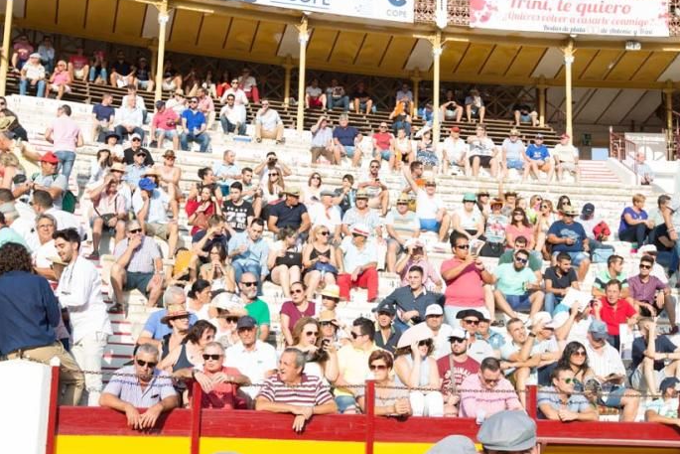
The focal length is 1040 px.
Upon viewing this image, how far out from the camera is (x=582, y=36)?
78.3 feet

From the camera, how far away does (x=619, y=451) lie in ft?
25.2

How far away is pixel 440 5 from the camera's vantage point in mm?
23420

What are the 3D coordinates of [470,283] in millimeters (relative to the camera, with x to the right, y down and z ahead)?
(1394, 607, 11122)

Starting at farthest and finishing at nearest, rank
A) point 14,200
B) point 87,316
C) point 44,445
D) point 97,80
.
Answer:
point 97,80 > point 14,200 > point 87,316 > point 44,445

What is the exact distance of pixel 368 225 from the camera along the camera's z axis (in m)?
13.3

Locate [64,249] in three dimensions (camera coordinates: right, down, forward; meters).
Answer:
(-2.35, 0.19, 8.88)

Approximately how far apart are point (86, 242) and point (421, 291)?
3.67 metres

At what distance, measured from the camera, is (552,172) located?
1918 centimetres

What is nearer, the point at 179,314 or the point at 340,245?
the point at 179,314

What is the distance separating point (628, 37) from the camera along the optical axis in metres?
23.7

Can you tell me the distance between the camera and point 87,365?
28.9ft

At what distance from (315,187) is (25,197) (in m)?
4.45

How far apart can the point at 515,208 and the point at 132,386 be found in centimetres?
766

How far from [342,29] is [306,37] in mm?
1199

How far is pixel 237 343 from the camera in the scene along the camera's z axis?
9.03m

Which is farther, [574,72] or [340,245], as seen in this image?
[574,72]

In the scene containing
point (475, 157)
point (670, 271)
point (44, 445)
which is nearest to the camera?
point (44, 445)

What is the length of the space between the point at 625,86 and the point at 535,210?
13.1 m

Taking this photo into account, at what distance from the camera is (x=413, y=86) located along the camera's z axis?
87.0 feet

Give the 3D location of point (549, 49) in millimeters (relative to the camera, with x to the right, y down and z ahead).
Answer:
(4959, -4204, 24684)

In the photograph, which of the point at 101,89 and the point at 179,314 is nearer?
the point at 179,314

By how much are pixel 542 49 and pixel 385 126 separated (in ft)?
15.5
